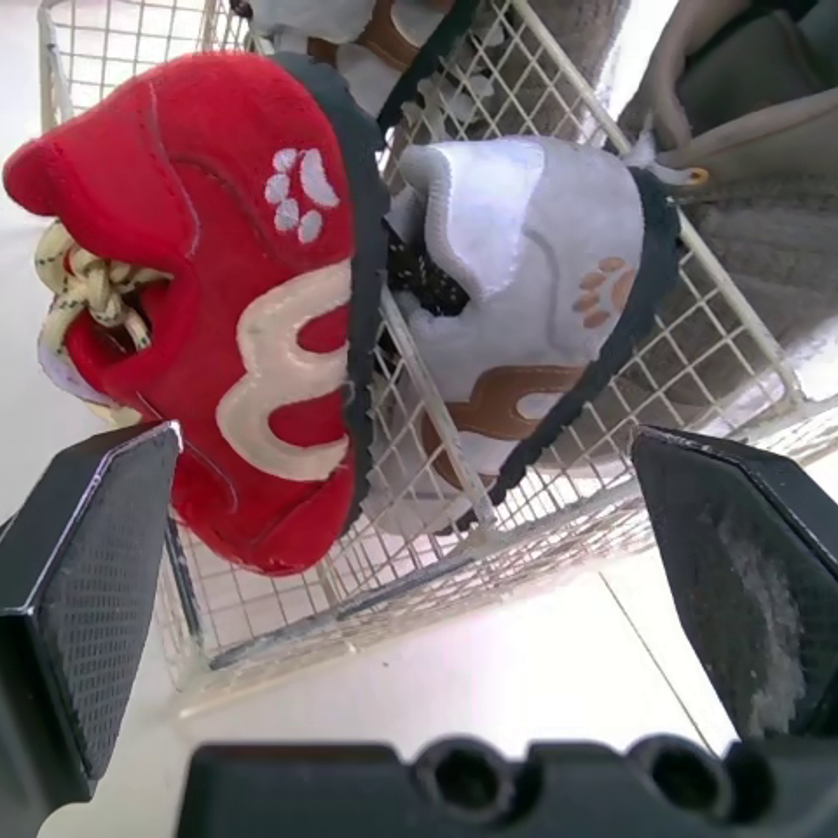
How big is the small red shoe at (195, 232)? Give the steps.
Physical span ≈ 11.0 cm
Edges: (195, 56), (195, 533)
Span in pixels = 533 − 56 = 477 px
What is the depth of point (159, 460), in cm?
9.7
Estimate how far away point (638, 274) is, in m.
0.152
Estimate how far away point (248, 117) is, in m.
0.128
